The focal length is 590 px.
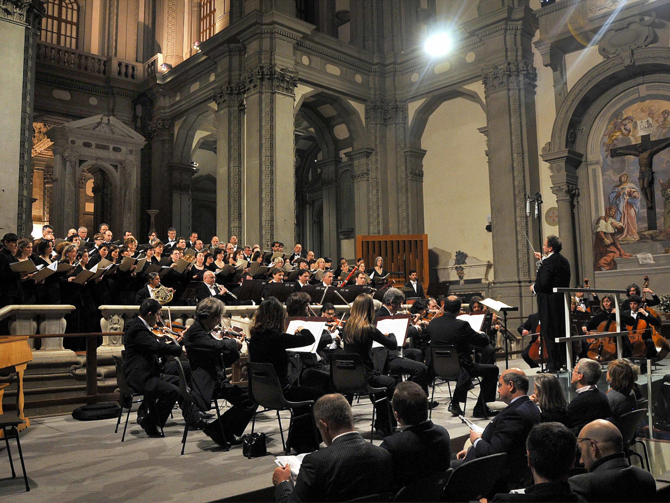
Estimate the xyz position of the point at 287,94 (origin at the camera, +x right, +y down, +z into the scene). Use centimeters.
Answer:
(-131, -435, 1629)

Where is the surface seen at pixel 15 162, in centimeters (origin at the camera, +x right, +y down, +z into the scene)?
(-615, -171, 1141)

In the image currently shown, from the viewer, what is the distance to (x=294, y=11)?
56.7 ft

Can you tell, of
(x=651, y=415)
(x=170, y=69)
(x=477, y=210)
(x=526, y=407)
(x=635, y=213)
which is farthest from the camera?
(x=170, y=69)

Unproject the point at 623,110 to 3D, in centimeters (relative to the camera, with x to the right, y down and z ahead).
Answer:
(734, -359, 1472)

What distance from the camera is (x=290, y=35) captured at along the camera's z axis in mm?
16401

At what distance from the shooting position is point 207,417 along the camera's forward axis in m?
6.30

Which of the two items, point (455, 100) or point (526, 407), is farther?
point (455, 100)

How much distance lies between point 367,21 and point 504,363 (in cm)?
1265

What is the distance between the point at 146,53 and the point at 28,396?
17582 millimetres

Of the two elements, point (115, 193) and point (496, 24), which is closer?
point (496, 24)

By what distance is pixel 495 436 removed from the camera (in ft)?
12.1

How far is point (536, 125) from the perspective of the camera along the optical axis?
16.1 m

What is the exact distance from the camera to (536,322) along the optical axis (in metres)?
9.84

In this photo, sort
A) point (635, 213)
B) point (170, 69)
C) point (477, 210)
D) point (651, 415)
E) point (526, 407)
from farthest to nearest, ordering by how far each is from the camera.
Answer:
point (170, 69), point (477, 210), point (635, 213), point (651, 415), point (526, 407)

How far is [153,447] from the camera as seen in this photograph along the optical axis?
530 centimetres

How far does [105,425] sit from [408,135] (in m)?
14.3

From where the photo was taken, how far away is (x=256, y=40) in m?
16.3

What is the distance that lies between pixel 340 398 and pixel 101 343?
6586 mm

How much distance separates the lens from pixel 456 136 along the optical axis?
18.1 meters

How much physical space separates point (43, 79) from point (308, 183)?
1088 cm

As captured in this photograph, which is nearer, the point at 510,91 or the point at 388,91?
the point at 510,91

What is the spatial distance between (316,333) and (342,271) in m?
8.26
